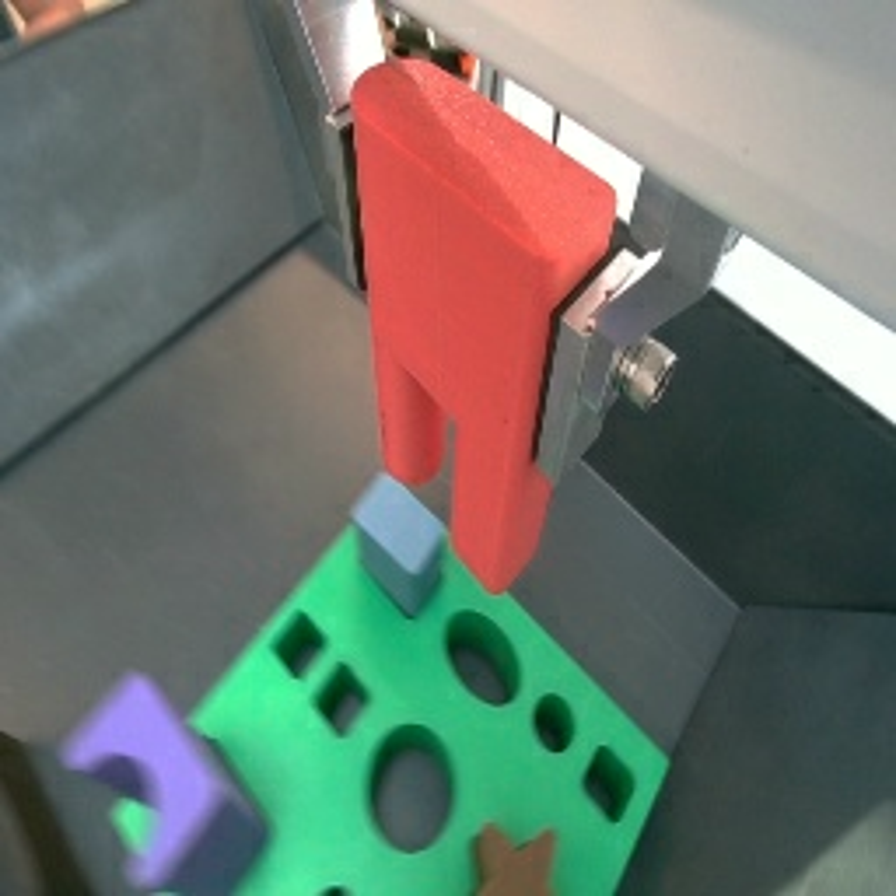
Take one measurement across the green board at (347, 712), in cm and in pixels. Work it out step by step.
Physical span: about 26.0 cm
Endpoints: (197, 712), (621, 712)
Span in the image = 621 - 197 = 424 px
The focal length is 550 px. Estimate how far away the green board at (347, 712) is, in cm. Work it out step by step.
Distance = focal length * physical span / span in the image = 550 * 26.0 / 424 = 33.7 cm
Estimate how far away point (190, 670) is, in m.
0.39
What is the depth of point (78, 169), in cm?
46.7
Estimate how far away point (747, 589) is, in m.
0.41
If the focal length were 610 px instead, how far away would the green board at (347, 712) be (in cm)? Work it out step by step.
Distance = focal length * physical span / span in the image = 610 * 26.0 / 424 = 37.4 cm
